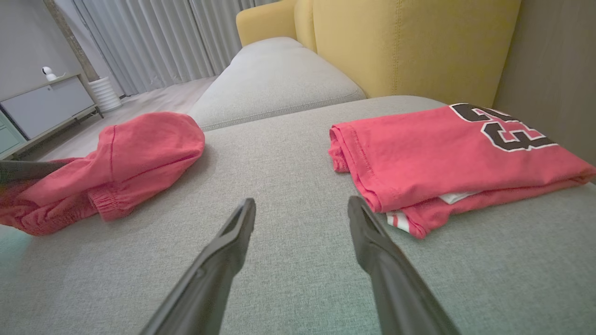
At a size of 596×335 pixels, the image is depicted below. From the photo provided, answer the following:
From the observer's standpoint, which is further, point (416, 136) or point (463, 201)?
point (416, 136)

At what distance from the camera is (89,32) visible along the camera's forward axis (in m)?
2.903

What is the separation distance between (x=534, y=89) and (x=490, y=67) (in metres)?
0.109

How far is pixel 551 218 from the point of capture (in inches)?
6.97

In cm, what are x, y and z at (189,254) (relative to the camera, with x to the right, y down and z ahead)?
(-9.7, 6.1, 20.2)

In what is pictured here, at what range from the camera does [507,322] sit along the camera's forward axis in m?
0.133

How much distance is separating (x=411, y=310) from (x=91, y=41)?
14.613 feet

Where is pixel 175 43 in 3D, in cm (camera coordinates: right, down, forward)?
(-173.6, -201.4, 316.8)

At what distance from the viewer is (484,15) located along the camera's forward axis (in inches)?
18.22

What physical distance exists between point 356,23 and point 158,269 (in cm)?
77.4

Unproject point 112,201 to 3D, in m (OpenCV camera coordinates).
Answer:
(-0.191, 0.016, 0.232)

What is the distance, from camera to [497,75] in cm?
54.7

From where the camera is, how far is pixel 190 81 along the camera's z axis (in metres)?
3.444

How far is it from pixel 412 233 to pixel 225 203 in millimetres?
180

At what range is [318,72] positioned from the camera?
766 millimetres

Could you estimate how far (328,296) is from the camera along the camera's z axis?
0.526ft

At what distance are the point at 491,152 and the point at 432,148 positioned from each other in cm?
5.1

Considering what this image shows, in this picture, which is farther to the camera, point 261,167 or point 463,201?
point 261,167

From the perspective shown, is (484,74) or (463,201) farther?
(484,74)

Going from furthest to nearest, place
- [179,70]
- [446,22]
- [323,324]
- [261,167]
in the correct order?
[179,70], [446,22], [261,167], [323,324]

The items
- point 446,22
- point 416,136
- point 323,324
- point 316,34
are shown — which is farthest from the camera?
point 316,34

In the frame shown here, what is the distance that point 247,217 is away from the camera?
0.095 m

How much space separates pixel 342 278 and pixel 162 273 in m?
0.150
